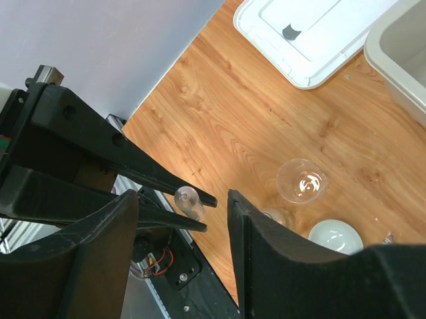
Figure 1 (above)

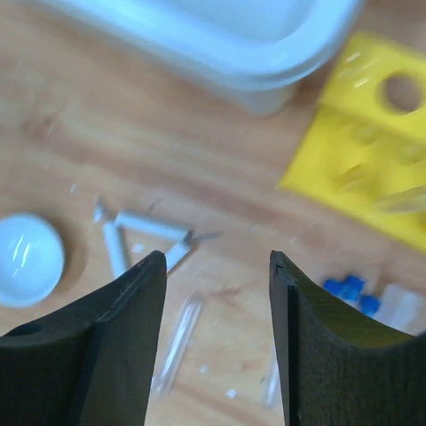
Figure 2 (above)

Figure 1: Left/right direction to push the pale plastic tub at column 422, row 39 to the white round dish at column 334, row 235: left.
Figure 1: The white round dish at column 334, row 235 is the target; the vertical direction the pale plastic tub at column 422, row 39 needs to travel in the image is down.
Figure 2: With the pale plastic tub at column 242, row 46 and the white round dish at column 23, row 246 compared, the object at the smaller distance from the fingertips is the pale plastic tub.
